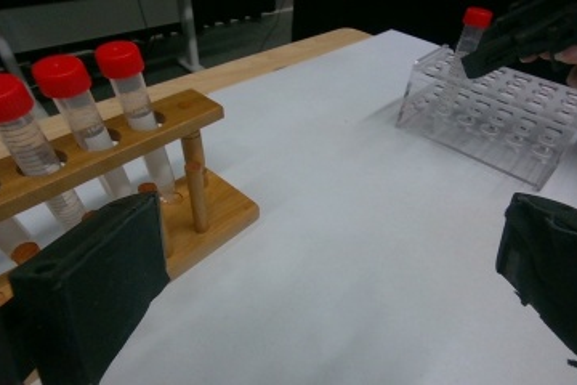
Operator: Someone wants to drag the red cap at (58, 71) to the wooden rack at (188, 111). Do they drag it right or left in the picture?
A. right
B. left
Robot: A
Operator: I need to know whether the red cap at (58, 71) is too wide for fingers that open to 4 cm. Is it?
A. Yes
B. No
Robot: B
